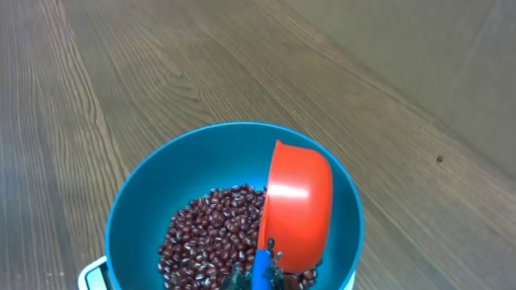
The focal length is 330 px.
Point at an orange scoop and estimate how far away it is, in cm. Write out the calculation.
Pixel: (297, 211)
Edges: (264, 203), (330, 214)
Span in the image = √((330 − 264)² + (214 − 203)²) = 67 px
Real span ≈ 3.0 cm
Depth = focal length × real span / span in the image = 330 × 3.0 / 67 = 14.8 cm
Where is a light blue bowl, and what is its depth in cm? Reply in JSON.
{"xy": [218, 157], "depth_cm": 28.5}
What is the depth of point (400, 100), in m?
0.454
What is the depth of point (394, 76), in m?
0.463
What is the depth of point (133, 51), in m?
0.532
